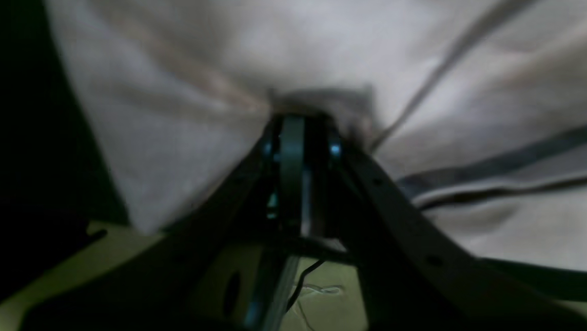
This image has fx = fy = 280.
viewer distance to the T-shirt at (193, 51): 108 millimetres.
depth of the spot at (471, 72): 94 millimetres.
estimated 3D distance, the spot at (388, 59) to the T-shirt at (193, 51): 73 millimetres.
